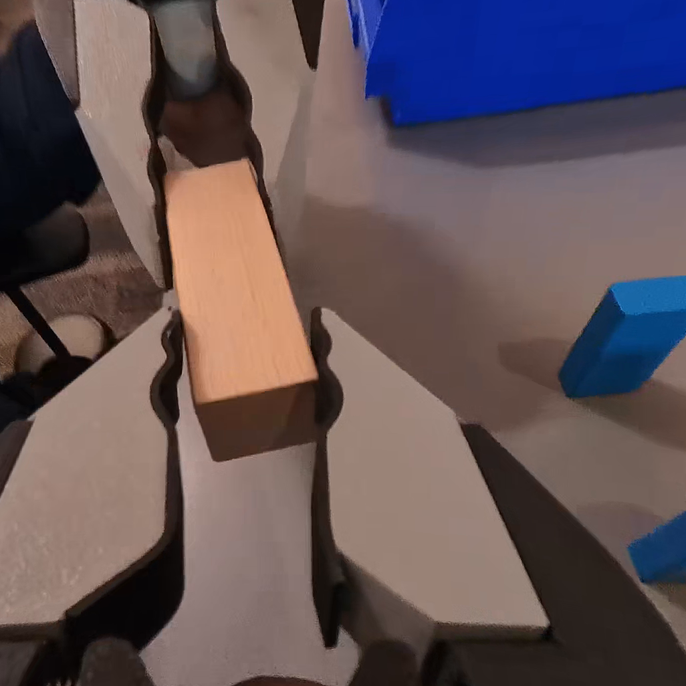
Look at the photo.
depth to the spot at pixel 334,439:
9.2 cm.
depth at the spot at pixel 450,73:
33.9 cm.
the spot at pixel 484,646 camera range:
6.4 cm.
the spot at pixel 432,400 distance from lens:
10.4 cm.
